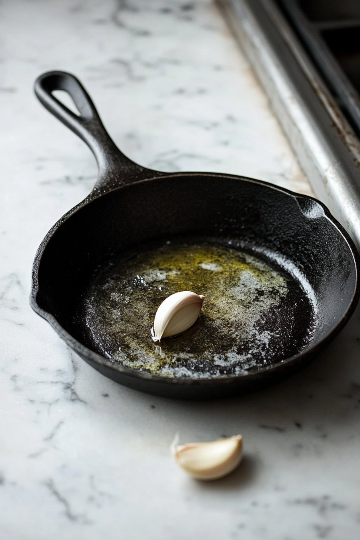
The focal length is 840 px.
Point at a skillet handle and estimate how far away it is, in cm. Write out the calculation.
Pixel: (89, 129)
Opposite edges: (44, 73), (130, 182)
Size in pixels = √((130 − 44)² + (182 − 73)²) = 139 px
Real size ≈ 8.0 cm
Depth = focal length × real size ÷ size in pixels = 840 × 8.0 ÷ 139 = 48.3 cm
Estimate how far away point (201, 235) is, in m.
0.48
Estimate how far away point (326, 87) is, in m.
0.55
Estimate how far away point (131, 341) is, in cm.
40.6
